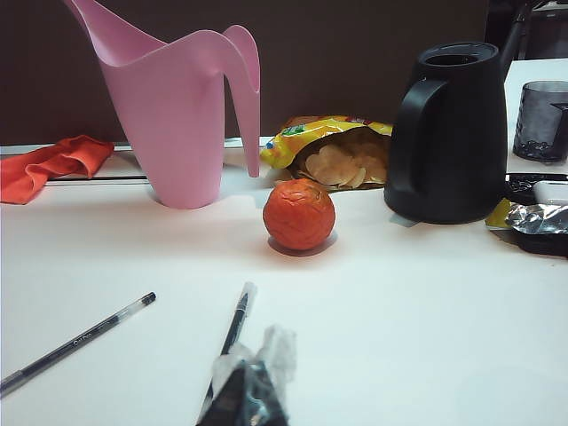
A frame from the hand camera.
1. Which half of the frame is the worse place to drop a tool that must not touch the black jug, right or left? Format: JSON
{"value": "right"}
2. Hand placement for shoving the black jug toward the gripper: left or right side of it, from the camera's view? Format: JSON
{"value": "right"}
